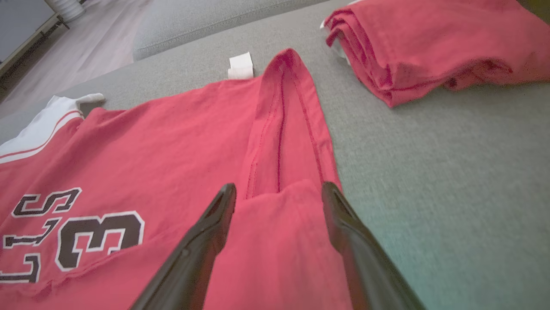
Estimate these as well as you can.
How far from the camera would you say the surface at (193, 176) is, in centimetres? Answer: 17 cm
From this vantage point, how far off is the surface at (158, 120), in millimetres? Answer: 210 mm
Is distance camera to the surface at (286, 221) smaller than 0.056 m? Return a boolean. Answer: false
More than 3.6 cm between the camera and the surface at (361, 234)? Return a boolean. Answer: true
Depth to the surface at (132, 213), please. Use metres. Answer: 0.16 m
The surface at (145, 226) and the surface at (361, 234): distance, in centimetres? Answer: 15 cm
